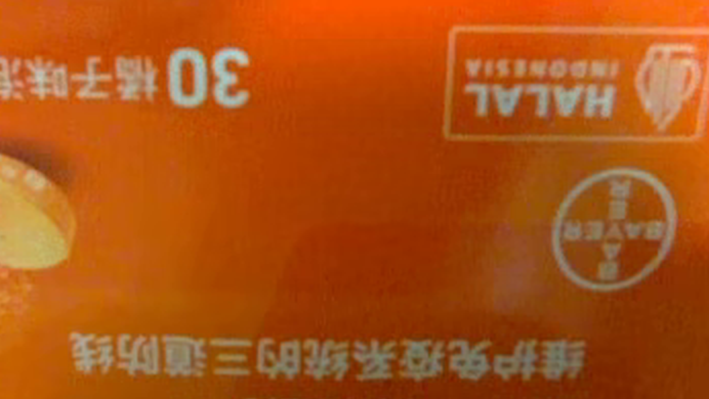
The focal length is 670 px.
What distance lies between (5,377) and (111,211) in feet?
0.06

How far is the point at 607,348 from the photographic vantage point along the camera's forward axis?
5.1 cm

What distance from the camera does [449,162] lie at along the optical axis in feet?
0.15

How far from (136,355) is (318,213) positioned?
0.058 feet

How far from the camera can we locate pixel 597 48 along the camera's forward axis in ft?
0.15

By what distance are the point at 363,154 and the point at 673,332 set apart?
2.7 centimetres

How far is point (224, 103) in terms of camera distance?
0.04 m

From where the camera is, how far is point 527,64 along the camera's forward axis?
0.05 m

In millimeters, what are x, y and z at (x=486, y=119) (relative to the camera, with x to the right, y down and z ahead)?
(9, -5, 46)

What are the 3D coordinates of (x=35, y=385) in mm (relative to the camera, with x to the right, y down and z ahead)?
(-25, 15, 49)

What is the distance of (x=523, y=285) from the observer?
4.9cm

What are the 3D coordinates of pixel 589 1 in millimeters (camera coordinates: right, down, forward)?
(15, -13, 45)

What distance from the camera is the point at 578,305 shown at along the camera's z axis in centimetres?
5.0

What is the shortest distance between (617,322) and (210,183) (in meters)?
0.03

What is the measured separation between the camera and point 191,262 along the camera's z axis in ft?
0.15

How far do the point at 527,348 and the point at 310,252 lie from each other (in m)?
0.02

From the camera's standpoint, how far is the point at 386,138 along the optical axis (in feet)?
0.15

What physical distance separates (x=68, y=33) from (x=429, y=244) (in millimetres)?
28
